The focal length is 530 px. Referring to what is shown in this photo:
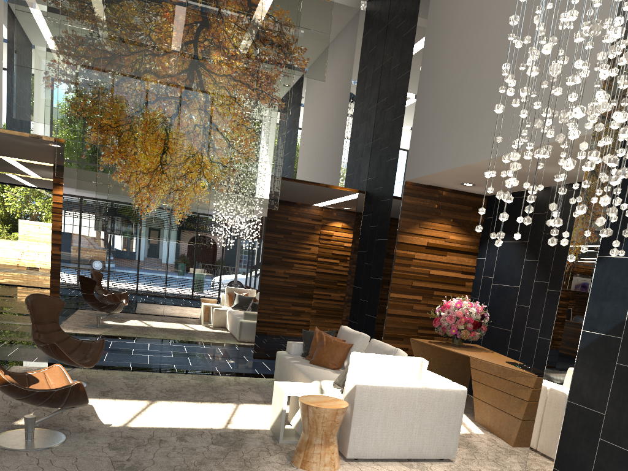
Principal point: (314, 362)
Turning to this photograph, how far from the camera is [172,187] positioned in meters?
6.65

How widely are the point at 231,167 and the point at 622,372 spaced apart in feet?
17.0

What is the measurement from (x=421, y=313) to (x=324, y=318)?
171 inches

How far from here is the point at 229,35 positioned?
6.49 metres

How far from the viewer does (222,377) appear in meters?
6.80

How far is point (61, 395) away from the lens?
12.4 ft

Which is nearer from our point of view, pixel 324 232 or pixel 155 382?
pixel 155 382

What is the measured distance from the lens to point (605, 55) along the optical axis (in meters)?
2.73

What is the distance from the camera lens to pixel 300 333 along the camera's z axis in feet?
38.0

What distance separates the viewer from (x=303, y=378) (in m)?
5.64

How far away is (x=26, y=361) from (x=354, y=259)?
16.3 ft

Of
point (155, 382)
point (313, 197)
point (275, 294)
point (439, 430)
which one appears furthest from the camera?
point (275, 294)

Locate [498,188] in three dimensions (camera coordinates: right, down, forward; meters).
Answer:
(2.38, -2.24, 6.80)

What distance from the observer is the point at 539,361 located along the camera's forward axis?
20.6 feet

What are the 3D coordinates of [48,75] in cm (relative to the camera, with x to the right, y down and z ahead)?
(-303, -327, 603)

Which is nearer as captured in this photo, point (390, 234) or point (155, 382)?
point (155, 382)

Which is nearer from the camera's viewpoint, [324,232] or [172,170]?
[172,170]

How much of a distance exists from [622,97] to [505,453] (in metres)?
3.06

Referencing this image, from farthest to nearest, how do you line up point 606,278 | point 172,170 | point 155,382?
point 172,170 > point 155,382 > point 606,278

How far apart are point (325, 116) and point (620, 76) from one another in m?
5.89

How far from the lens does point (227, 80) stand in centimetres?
658

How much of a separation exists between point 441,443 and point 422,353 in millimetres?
2889

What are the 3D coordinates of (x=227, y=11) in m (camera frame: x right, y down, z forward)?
(-1.05, -4.27, 6.43)
